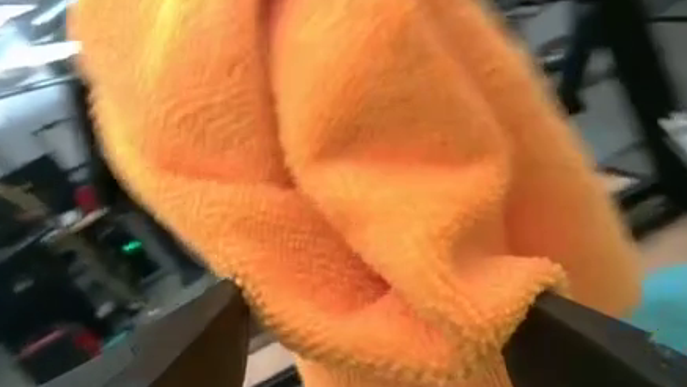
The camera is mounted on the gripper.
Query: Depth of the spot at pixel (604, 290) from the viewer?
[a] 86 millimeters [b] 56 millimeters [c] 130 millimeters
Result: [c] 130 millimeters
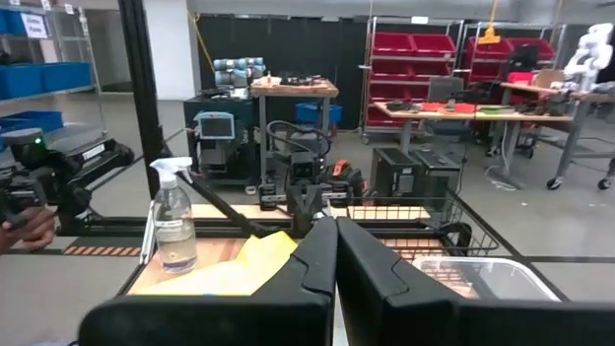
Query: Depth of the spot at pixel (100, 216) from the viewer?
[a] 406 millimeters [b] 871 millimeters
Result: [b] 871 millimeters
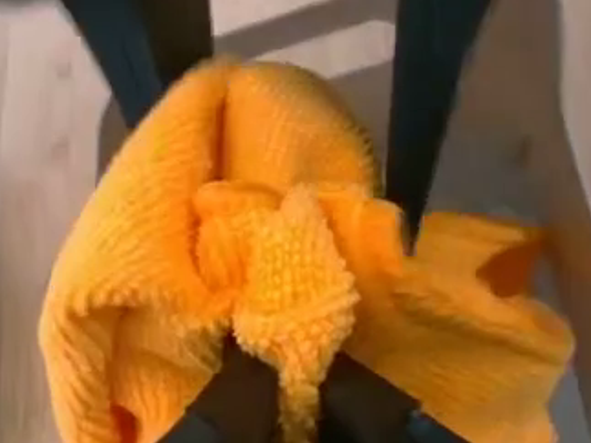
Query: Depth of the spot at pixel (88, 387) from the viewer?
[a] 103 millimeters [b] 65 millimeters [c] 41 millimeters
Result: [a] 103 millimeters
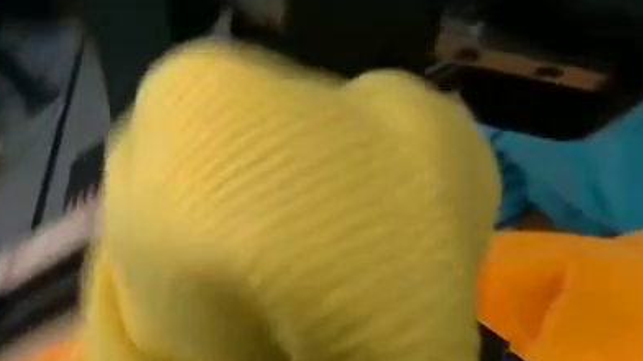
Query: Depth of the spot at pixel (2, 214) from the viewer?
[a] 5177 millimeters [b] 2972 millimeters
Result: [b] 2972 millimeters
